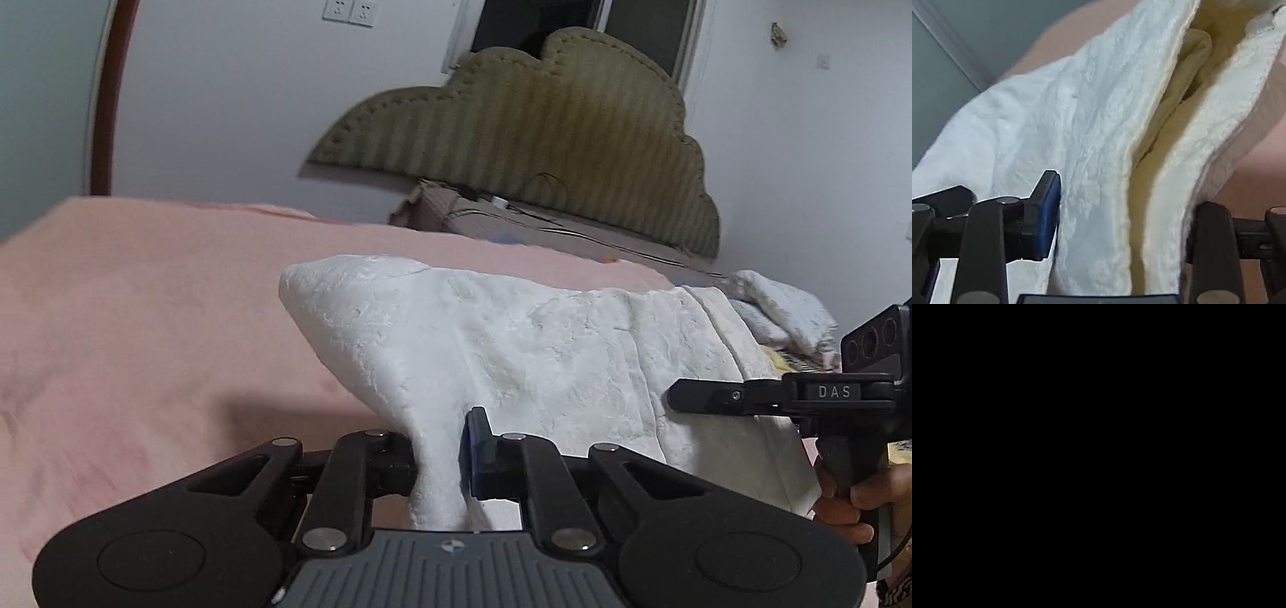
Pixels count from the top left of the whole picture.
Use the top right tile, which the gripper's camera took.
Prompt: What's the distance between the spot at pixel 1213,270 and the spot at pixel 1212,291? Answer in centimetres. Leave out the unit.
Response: 0.7

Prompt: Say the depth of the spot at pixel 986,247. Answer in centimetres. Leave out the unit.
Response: 8.0

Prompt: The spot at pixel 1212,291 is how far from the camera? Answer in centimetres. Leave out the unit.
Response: 6.4

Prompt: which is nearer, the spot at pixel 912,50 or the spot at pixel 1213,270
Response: spot at pixel 1213,270

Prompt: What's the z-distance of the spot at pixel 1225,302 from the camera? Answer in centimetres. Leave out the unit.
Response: 6.1

